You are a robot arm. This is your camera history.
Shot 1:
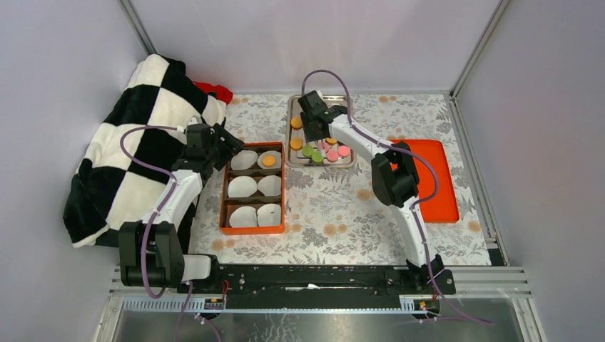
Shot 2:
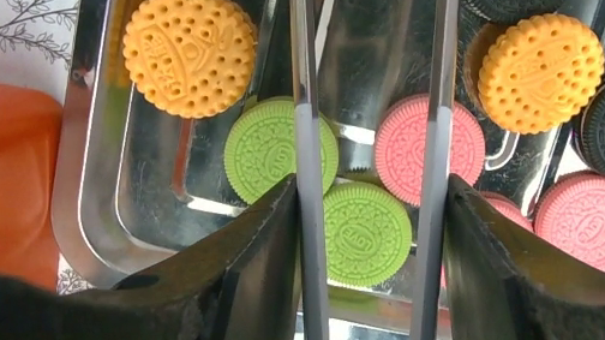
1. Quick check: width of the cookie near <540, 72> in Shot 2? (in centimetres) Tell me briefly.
The cookie near <540, 72> in Shot 2 is roughly 5.3cm across.
